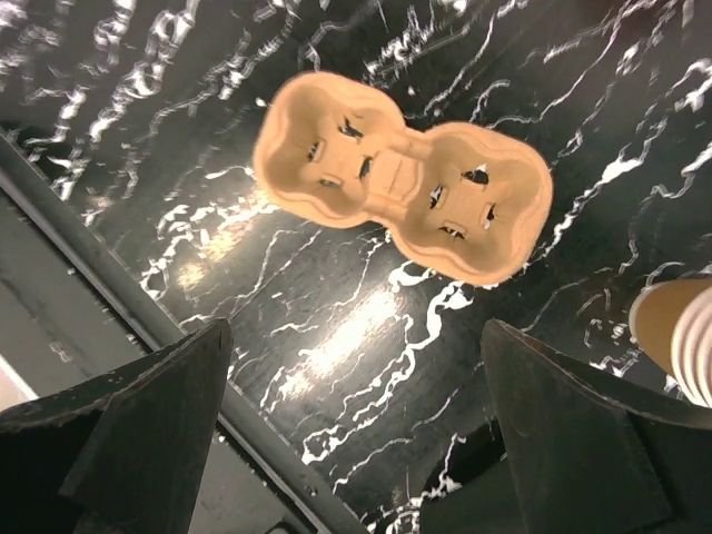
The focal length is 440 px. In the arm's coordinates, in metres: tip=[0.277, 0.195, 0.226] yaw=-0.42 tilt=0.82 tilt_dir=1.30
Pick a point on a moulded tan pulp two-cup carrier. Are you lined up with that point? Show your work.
Moulded tan pulp two-cup carrier: pixel (461, 191)
Going straight down, the gripper lands at: (398, 279)
Gap right in the image ≈ 0.051 m
Gap up in the image ≈ 0.071 m
Image right, in the arm's axes = (cos(yaw), sin(yaw)) = (cos(-0.42), sin(-0.42)) = (0.913, -0.408)
Image up, in the arm's axes = (-sin(yaw), cos(yaw)) = (0.408, 0.913)
Move = gap right · image right + gap up · image up = 0.051 · (0.913, -0.408) + 0.071 · (0.408, 0.913) = (0.076, 0.044) m
Target = tip + move = (0.277, 0.195) + (0.076, 0.044) = (0.353, 0.239) m
Distance to move = √(0.076² + 0.044²) = 0.088 m
Lined up (within 0.02 m)? 0.088 ≥ 0.02, so no
